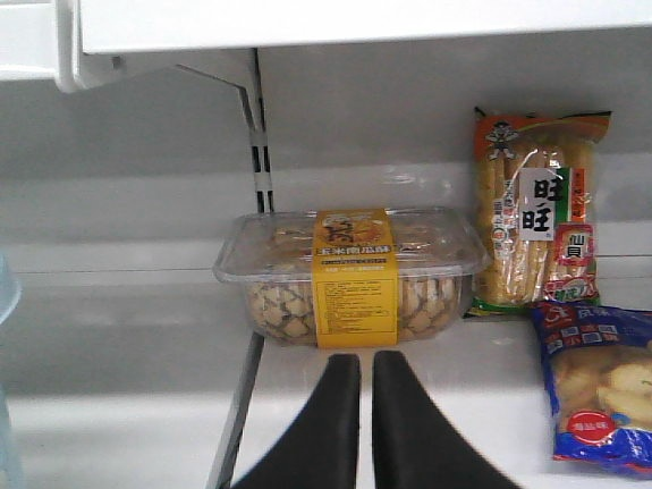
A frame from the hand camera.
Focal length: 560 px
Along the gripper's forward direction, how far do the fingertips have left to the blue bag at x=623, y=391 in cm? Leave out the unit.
23.2
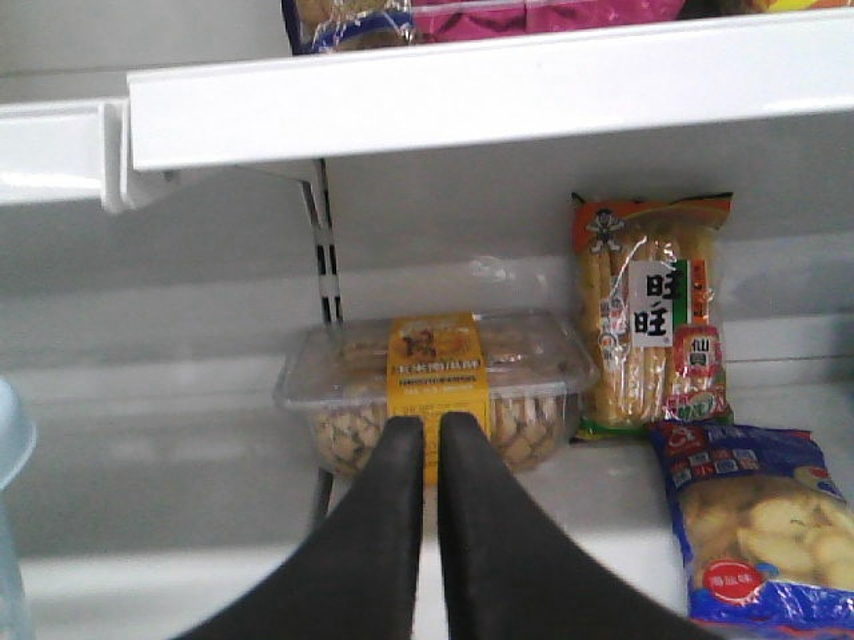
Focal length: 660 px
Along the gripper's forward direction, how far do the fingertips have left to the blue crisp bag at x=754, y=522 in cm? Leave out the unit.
21.6
